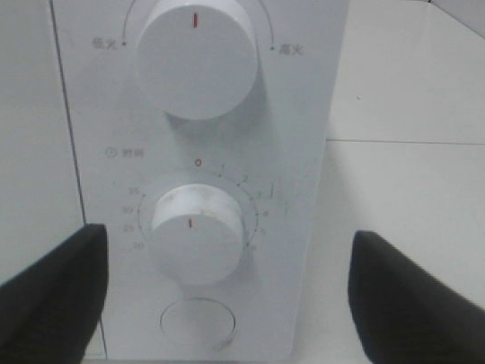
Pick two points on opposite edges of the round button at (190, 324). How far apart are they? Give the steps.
Actual size ~ 3.2 cm
Opposite edges: (160, 324), (233, 324)
Apparent size = 233 - 160 = 73 px
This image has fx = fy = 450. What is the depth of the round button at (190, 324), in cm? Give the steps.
Distance from the camera = focal length * actual size / apparent size = 450 * 3.2 / 73 = 19.7 cm
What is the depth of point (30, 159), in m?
0.153
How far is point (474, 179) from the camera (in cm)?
35.6
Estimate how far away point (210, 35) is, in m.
0.120
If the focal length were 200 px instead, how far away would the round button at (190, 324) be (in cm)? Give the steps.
Distance from the camera = focal length * actual size / apparent size = 200 * 3.2 / 73 = 8.8 cm
